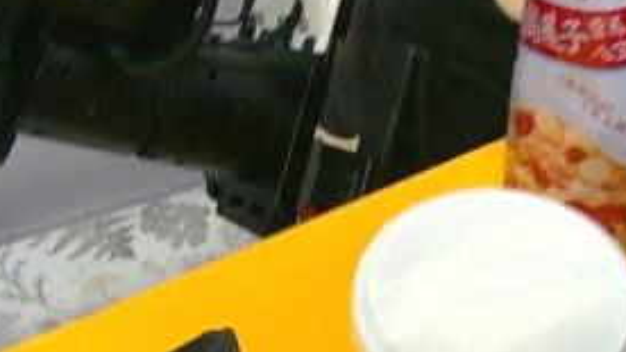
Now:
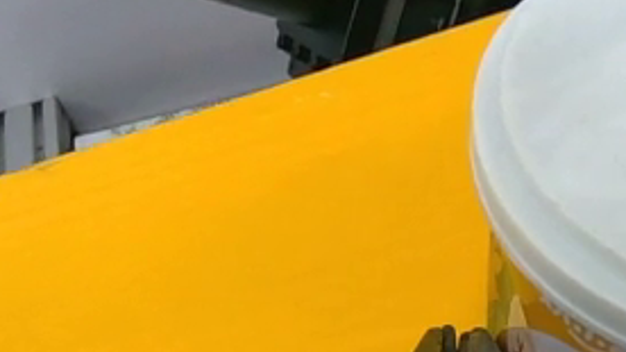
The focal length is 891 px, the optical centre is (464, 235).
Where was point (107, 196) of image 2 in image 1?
[160, 333]
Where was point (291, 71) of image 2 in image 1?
[220, 212]
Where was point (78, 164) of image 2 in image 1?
[131, 312]
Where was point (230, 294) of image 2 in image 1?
out of view
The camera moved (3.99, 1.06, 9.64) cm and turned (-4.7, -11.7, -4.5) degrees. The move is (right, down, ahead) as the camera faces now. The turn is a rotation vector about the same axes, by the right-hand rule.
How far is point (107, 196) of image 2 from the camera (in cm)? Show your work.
Match in image 1: (160, 333)
Lens distortion: small
Corrected for the turn = (160, 333) rotated by (4.7, 11.7, 4.5) degrees = (350, 241)
Parallax in x = 350 - 107 = 243 px
Pixels from centre = 350 - 464 = -114 px
Depth = (focal length * move right - pixels from centre * move ahead) / parallax = (891 * 3.99 - (-114) * 9.64) / 243 = (3555.09 - (-1098.96)) / 243 = 4654.05 / 243 = 19.2 cm
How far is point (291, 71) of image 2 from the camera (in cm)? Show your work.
Match in image 1: (220, 212)
Lens distortion: small
Corrected for the turn = (220, 212) rotated by (4.7, 11.7, 4.5) degrees = (412, 129)
Parallax in x = 412 - 291 = 121 px
Pixels from centre = 412 - 464 = -52 px
Depth = (focal length * move right - pixels from centre * move ahead) / parallax = (891 * 3.99 - (-52) * 9.64) / 121 = (3555.09 - (-501.28)) / 121 = 4056.37 / 121 = 33.5 cm
